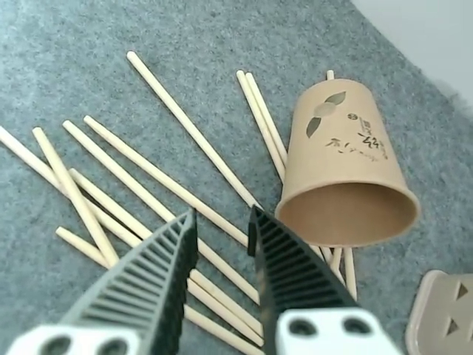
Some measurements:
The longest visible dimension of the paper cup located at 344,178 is 10.1 cm.
